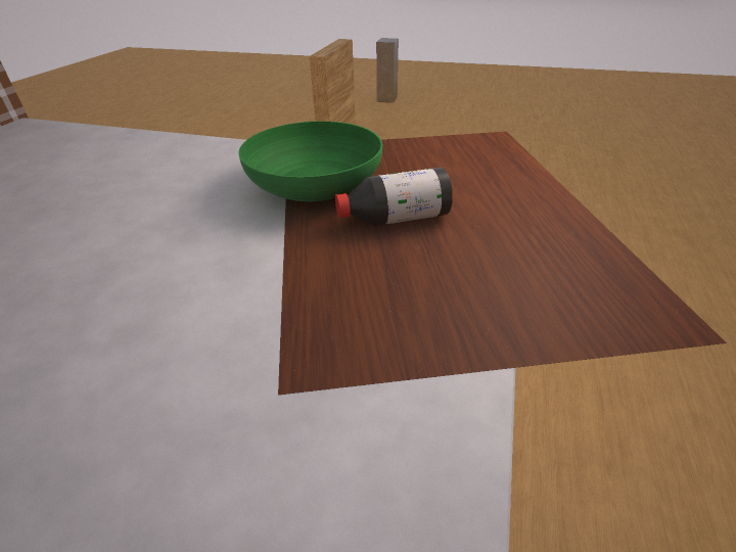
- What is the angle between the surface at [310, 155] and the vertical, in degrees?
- About 54 degrees
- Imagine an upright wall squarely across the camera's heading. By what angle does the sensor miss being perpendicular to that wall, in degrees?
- About 52 degrees
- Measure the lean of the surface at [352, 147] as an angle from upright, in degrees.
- About 37 degrees
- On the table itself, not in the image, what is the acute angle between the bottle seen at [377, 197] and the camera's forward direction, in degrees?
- About 76 degrees
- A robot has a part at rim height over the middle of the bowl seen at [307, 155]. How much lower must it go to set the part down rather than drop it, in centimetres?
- About 5.9 centimeters
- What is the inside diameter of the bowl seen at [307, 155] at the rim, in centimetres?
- About 20.4 centimeters
